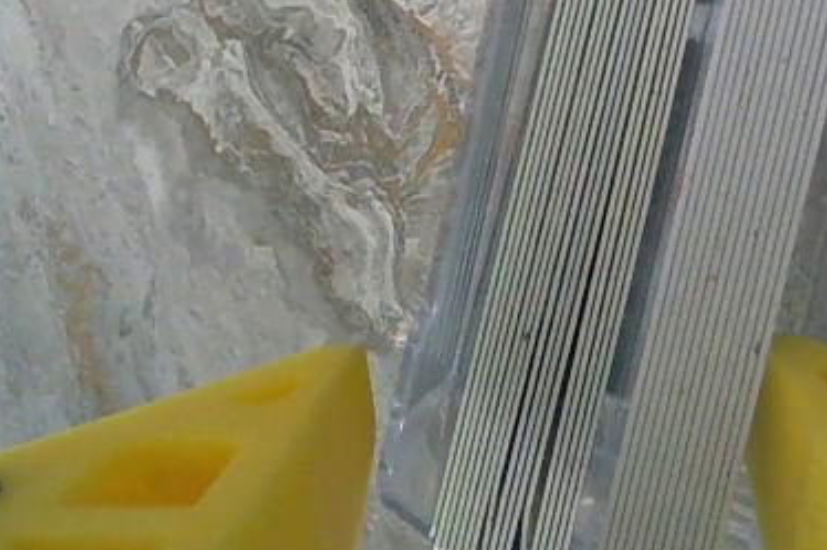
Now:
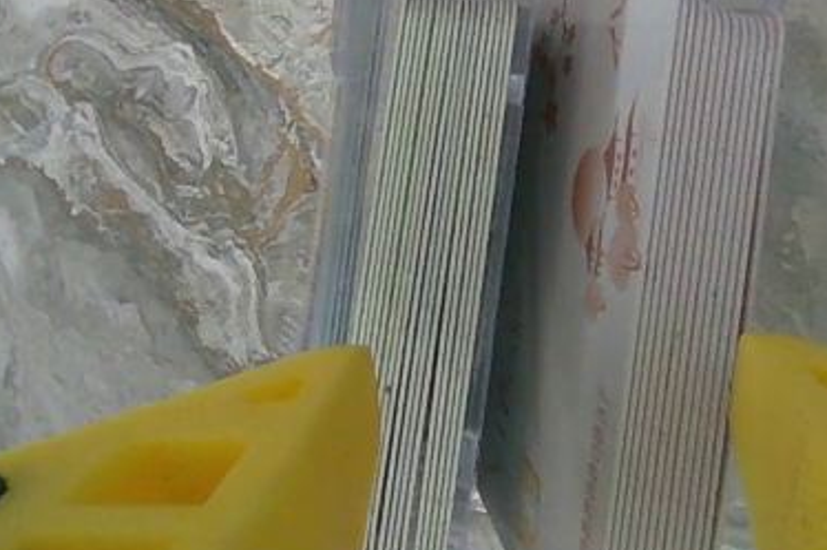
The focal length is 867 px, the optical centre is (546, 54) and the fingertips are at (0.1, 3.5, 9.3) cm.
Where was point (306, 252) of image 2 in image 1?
[446, 210]
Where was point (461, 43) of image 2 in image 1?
out of view
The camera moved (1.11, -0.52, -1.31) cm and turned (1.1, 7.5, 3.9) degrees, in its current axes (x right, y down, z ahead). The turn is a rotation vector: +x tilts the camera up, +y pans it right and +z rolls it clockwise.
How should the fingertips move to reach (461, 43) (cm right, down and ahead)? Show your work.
Same point in image 1: out of view, so can't triangulate
Depth by eye ≈ 11.2 cm
Right of the camera = (x − centre x) × depth / focal length = (461 − 546) × 11.2 / 867 = -1.1 cm
Down from the camera = (y − centre y) × depth / focal length = (43 − 54) × 11.2 / 867 = -0.1 cm
Offset = (right, down, depth) − fingertips = (-1.1, -0.1, 11.2) − (0.1, 3.5, 9.3) = (-1.2, -3.6, 1.9) cm
Would the fingertips close on that exact spot? no
